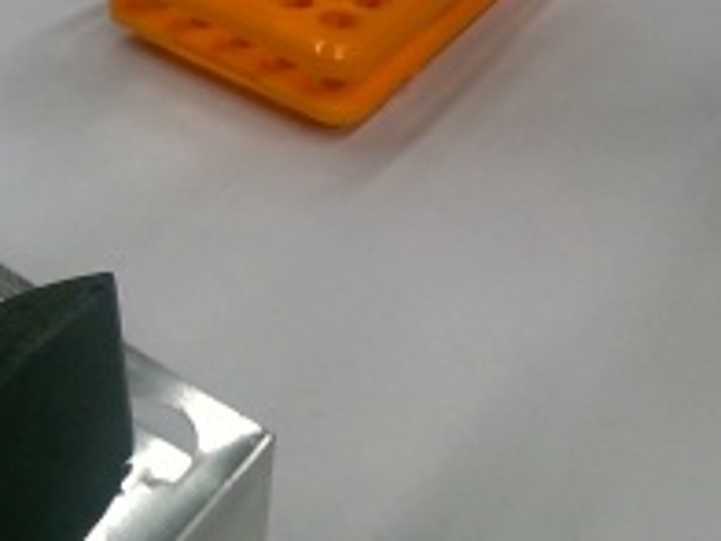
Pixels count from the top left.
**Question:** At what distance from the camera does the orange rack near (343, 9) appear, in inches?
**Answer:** roughly 12.3 in

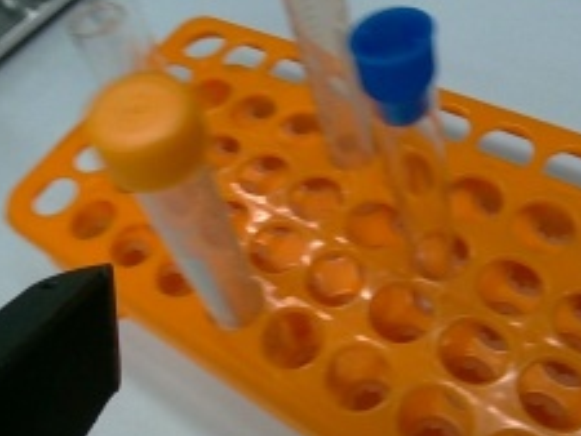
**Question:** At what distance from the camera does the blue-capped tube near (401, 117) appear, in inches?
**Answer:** roughly 4.5 in

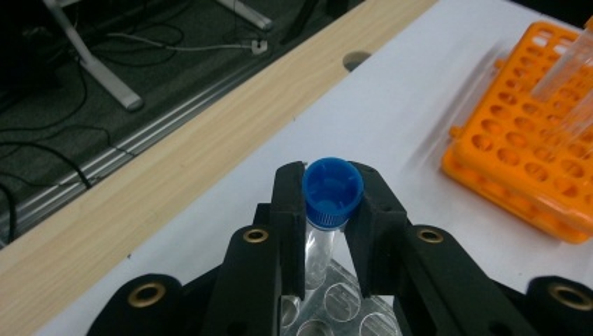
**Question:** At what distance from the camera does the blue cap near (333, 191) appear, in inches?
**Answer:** roughly 3.8 in

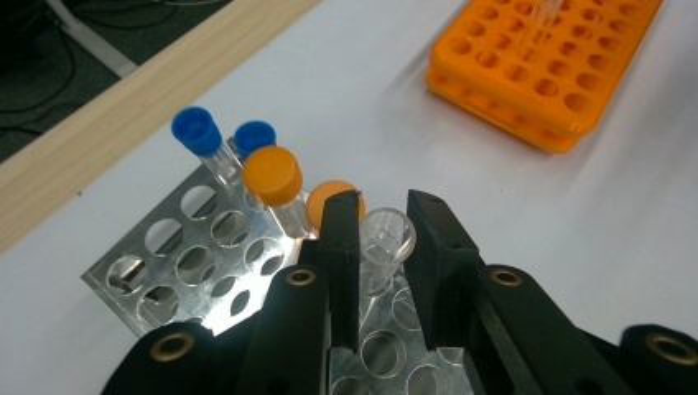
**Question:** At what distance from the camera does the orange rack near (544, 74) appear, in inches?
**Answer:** roughly 9.8 in

